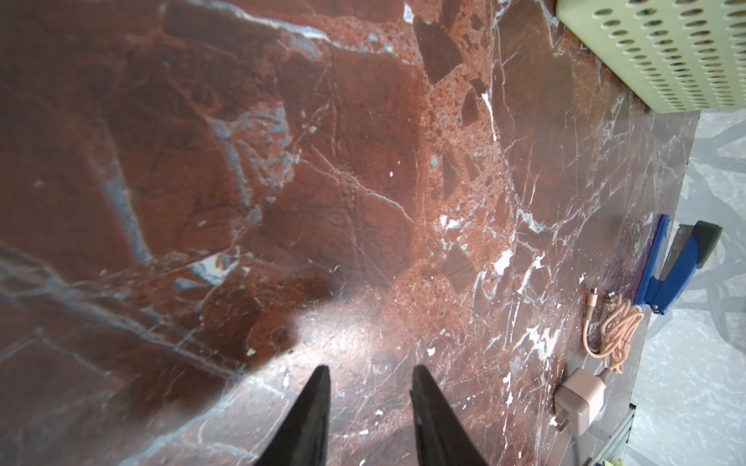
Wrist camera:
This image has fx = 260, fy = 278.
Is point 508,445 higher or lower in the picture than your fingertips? lower
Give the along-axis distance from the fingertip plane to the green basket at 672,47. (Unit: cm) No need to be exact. 15
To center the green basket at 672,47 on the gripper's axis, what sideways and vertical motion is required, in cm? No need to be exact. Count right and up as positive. (21, 11)
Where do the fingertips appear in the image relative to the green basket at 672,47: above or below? below
